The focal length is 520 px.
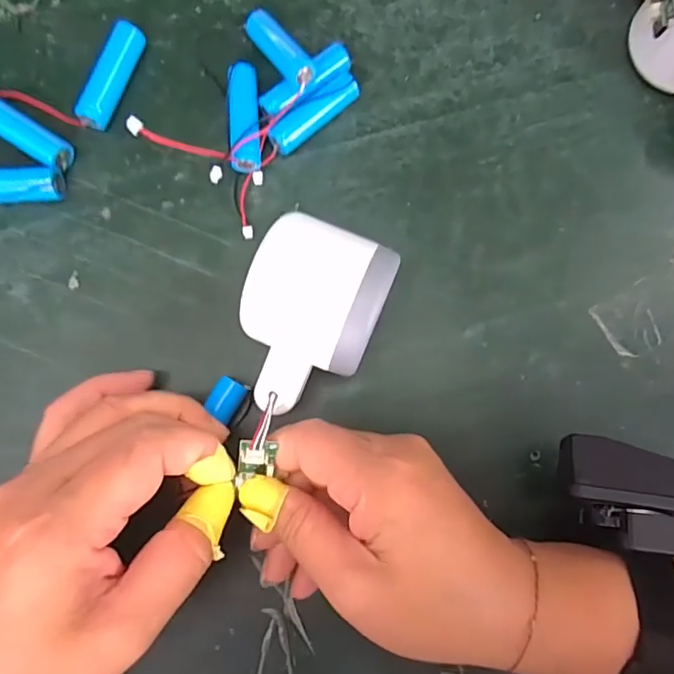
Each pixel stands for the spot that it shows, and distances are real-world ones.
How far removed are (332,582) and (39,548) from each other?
0.095 meters

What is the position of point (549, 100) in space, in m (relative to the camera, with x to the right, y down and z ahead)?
(0.116, -0.128, 0.279)

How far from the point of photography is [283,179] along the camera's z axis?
271 mm

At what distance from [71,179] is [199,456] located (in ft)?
0.527

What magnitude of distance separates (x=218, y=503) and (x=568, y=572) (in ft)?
0.457

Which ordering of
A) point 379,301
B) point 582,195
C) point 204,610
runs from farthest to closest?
point 582,195 > point 204,610 > point 379,301

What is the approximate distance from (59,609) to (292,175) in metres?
0.206

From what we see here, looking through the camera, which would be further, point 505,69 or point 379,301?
point 505,69

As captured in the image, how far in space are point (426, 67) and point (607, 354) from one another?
0.180 meters

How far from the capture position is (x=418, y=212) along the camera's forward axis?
27.1 centimetres

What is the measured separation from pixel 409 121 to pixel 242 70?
0.287 ft

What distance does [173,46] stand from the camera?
0.923 ft

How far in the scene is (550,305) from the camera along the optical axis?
0.862 ft

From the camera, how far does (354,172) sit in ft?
0.897

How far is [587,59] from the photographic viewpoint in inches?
11.13

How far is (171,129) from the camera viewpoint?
27.0cm

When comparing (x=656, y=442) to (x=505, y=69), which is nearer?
(x=656, y=442)

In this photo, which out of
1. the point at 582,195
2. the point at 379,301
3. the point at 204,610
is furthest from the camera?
the point at 582,195

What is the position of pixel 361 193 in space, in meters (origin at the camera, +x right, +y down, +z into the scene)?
(0.014, -0.074, 0.272)

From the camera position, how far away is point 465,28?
28.4cm

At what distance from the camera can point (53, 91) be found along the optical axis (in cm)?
28.0

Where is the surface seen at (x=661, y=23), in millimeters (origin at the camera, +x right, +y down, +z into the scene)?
(155, -149, 242)
